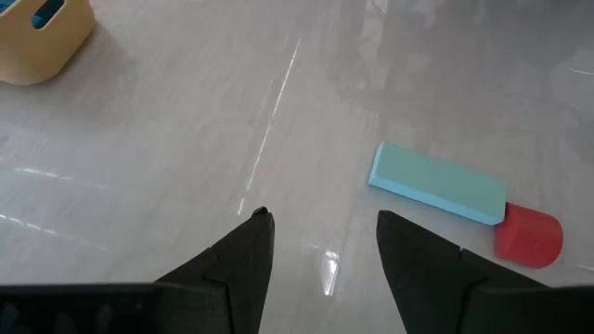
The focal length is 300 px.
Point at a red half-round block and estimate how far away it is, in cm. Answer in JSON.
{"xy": [529, 236], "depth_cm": 18.9}
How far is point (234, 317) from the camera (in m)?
0.063
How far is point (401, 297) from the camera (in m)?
0.087
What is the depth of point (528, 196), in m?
0.221
